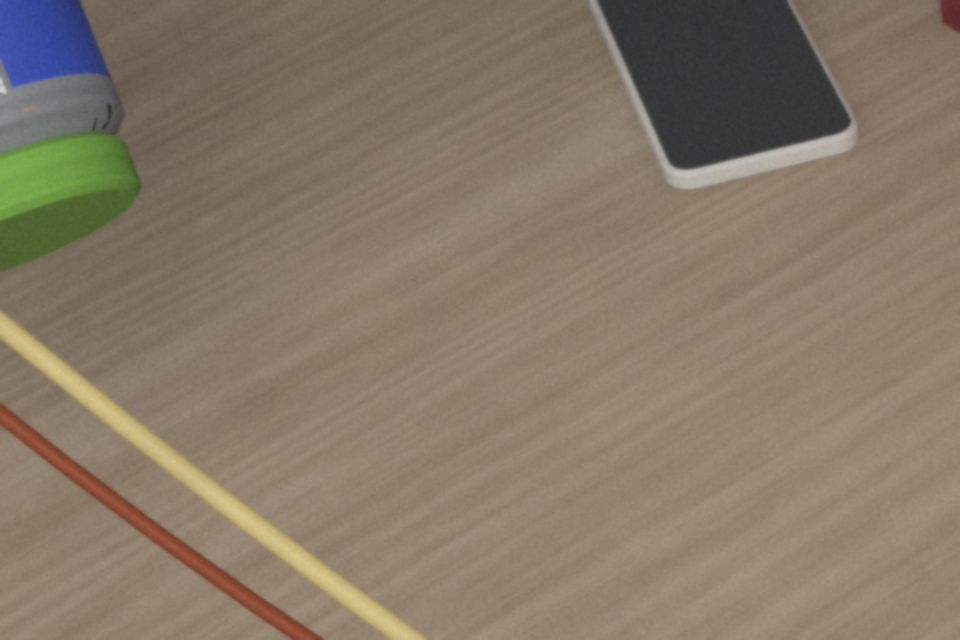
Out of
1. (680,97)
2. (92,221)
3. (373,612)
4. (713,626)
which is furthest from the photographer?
(680,97)

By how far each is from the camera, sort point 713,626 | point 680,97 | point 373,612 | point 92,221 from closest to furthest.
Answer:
point 373,612, point 92,221, point 713,626, point 680,97

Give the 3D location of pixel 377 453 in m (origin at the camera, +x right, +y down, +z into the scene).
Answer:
(-0.032, 0.042, 1.055)

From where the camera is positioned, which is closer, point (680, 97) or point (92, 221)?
point (92, 221)

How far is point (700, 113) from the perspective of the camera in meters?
1.166

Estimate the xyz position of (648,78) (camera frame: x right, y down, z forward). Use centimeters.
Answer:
(6.0, -8.6, 118.9)

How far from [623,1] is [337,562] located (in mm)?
306

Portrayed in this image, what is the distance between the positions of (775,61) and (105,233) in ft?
0.801

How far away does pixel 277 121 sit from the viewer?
4.008 ft

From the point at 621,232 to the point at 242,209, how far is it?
0.460 feet

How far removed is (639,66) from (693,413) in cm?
19.3

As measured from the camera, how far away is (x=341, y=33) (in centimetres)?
126.4

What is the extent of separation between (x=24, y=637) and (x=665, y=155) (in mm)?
287

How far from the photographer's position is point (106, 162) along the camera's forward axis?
2.602 ft

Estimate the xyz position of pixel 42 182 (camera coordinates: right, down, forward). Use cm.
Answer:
(-10.2, -3.2, 78.0)

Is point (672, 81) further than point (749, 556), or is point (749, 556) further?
point (672, 81)

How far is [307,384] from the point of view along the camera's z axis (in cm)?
109.0

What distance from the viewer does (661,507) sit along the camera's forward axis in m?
1.012

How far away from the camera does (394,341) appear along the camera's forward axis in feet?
3.614

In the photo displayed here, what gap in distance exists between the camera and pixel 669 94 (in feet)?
3.868

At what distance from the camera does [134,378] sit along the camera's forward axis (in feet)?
3.636

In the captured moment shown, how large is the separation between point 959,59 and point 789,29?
6.2 cm

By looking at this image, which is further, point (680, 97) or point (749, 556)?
point (680, 97)
